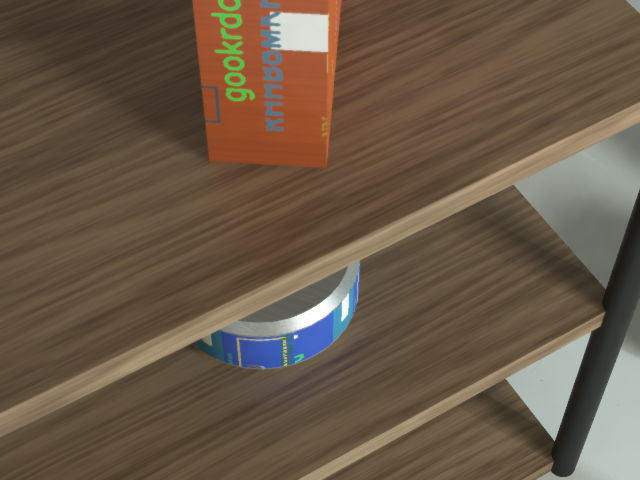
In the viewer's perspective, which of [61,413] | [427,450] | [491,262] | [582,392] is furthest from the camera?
[427,450]

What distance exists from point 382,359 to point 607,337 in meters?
0.108

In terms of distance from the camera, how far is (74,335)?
37.5 cm

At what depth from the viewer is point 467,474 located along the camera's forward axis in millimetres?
674

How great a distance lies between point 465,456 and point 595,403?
0.091m

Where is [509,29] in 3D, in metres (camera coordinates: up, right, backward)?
(0.076, 0.069, -0.453)

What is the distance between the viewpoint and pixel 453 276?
570mm

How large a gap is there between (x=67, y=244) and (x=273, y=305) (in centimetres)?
13.9

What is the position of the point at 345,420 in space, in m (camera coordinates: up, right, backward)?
(-0.076, 0.011, -0.526)

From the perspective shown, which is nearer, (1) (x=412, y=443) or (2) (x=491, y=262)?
(2) (x=491, y=262)

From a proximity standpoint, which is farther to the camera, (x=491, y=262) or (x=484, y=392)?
(x=484, y=392)

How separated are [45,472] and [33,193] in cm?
15.3

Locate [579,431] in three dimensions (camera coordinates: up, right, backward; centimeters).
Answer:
(-9.8, 13.3, -64.3)

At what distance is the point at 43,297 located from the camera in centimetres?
38.4

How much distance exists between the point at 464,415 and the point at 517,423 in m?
0.029

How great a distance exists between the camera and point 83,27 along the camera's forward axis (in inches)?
17.82

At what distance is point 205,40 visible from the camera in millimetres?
369

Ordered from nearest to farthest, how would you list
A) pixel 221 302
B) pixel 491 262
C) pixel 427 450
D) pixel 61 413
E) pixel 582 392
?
pixel 221 302
pixel 61 413
pixel 491 262
pixel 582 392
pixel 427 450

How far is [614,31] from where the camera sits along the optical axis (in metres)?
0.452

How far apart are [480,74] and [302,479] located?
0.184 meters

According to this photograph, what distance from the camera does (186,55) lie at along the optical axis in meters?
0.444

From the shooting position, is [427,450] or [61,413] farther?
[427,450]

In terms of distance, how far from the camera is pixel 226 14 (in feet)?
1.182
